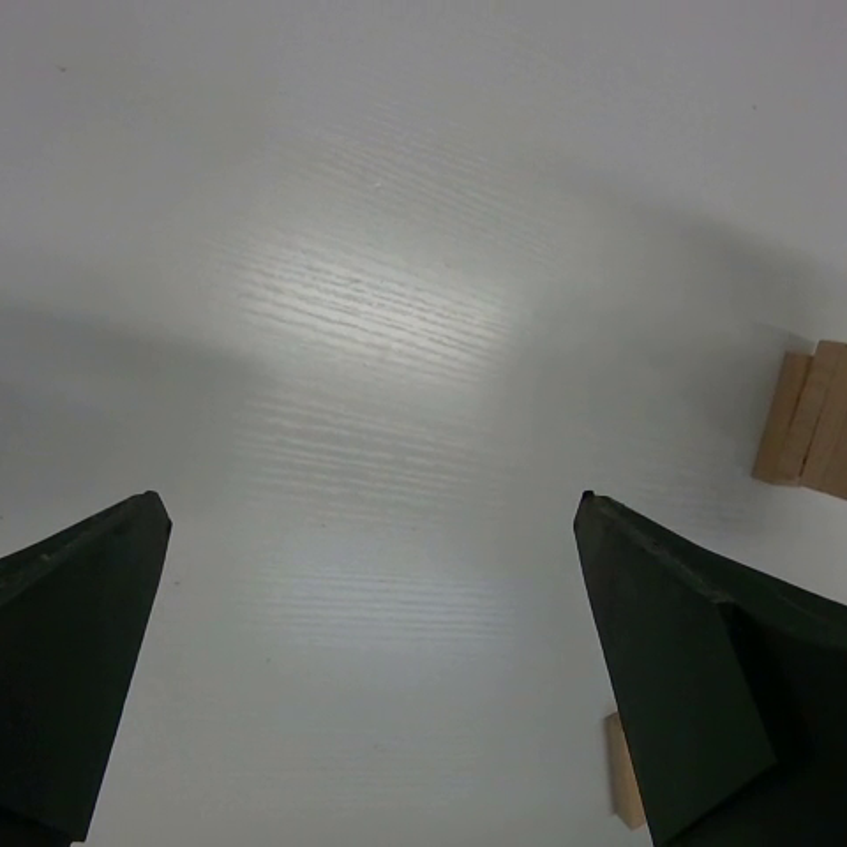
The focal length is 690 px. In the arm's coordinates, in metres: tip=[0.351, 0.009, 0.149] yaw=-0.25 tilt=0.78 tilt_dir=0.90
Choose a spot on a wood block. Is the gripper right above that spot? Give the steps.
Wood block: at (793, 369)
Where the gripper would land: (249, 415)
Gap right in the picture ≈ 0.297 m
Gap up in the picture ≈ 0.005 m
Picture right, in the arm's axes = (cos(yaw), sin(yaw)) = (cos(-0.25), sin(-0.25)) = (0.969, -0.247)
Picture up, in the arm's axes = (-sin(yaw), cos(yaw)) = (0.247, 0.969)
Move = gap right × picture right + gap up × picture up = 0.297 × (0.969, -0.247) + 0.005 × (0.247, 0.969) = (0.289, -0.069) m
New position = tip + move = (0.351, 0.009) + (0.289, -0.069) = (0.640, -0.060) m
Length of the move = √(0.289² + (-0.069)²) = 0.297 m
Lined up (within 0.02 m)? 0.297 ≥ 0.02, so no
